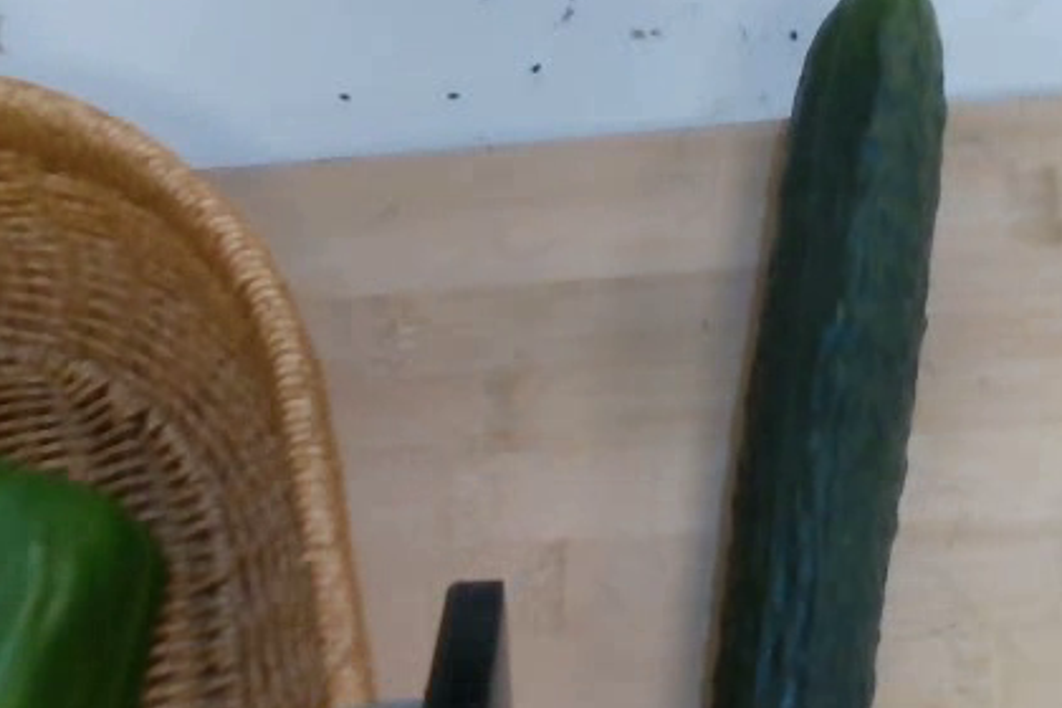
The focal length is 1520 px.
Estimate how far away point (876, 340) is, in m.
0.352
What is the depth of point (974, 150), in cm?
40.7
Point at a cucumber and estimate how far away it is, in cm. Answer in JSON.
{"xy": [835, 438], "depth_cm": 34.3}
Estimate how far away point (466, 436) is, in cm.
40.0
